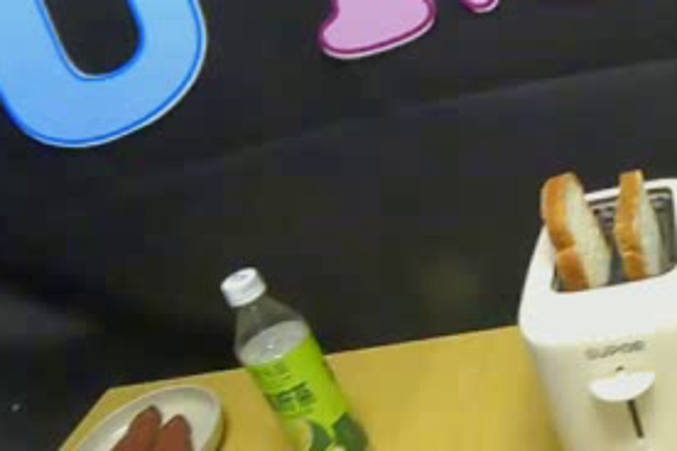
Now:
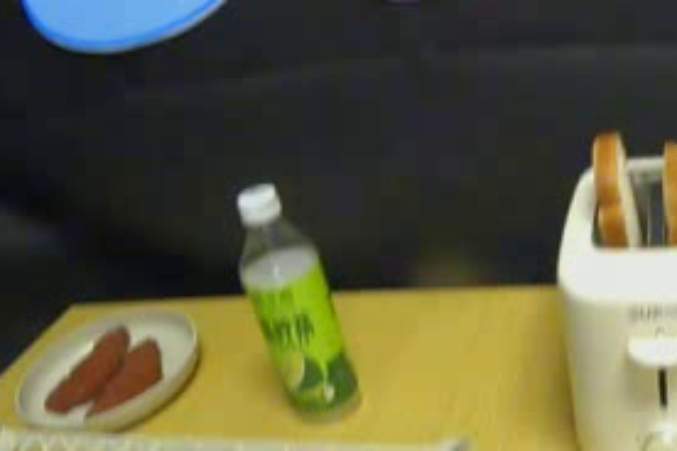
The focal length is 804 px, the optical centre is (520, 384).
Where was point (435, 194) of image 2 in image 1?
[424, 243]
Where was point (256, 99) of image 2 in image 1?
[245, 171]
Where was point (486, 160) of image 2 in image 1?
[466, 203]
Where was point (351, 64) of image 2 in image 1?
[323, 129]
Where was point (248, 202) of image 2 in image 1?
[232, 285]
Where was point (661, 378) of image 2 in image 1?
[631, 411]
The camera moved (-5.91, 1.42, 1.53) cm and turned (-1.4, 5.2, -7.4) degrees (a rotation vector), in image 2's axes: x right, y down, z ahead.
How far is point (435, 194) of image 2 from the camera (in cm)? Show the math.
Same point in image 1: (424, 243)
Lens distortion: too large to triangulate
Estimated depth ≈ 77.3 cm
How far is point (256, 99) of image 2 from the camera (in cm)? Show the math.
Same point in image 1: (245, 171)
Lens distortion: too large to triangulate
Estimated depth ≈ 71.5 cm
